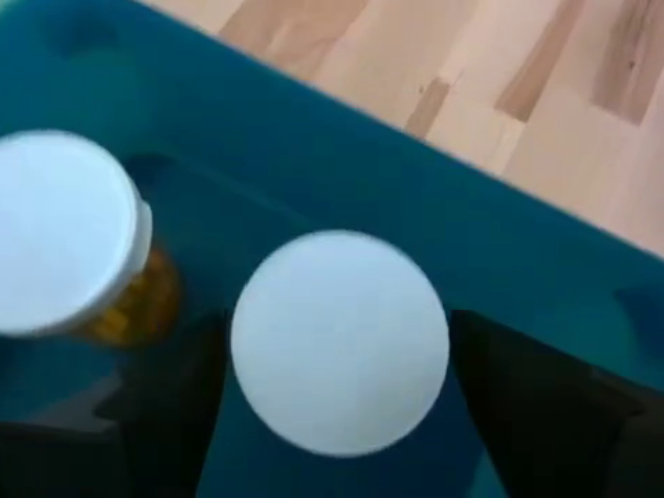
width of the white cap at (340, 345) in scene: 1.8 inches.
